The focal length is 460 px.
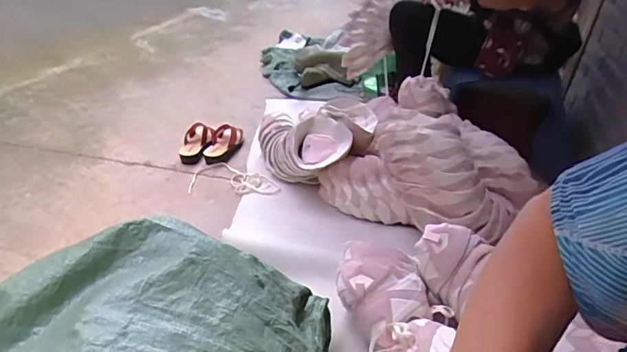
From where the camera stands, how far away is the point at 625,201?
276 millimetres

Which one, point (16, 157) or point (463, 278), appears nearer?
point (463, 278)

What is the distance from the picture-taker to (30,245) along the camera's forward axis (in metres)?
1.204

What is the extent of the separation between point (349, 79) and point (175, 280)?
1.721 meters

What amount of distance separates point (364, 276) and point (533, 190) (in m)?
0.648

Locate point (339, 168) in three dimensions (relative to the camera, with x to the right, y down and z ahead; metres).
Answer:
(0.076, -0.021, 1.319)

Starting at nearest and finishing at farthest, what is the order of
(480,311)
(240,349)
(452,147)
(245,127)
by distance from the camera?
(480,311)
(240,349)
(452,147)
(245,127)

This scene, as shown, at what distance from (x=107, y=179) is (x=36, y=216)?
0.246 m

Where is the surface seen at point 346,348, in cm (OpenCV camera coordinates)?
(6.7, 34.7, 92.9)

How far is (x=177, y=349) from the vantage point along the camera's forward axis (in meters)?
0.580

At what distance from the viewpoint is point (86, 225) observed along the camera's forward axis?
124.9 cm

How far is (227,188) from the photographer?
1.461 m

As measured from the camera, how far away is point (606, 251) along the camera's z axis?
27.8 cm

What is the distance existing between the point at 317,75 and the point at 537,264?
213.8 centimetres

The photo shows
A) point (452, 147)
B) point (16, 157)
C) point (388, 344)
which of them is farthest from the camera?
point (16, 157)

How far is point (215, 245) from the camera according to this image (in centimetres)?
72.8

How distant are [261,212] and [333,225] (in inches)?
8.29

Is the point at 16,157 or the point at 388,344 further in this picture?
the point at 16,157

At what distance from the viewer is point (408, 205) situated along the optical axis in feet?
3.914

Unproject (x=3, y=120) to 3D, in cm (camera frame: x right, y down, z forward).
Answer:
(-129.7, -23.2, 193.0)

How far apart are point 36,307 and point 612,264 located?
67.4 cm

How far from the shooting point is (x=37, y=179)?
1.464m
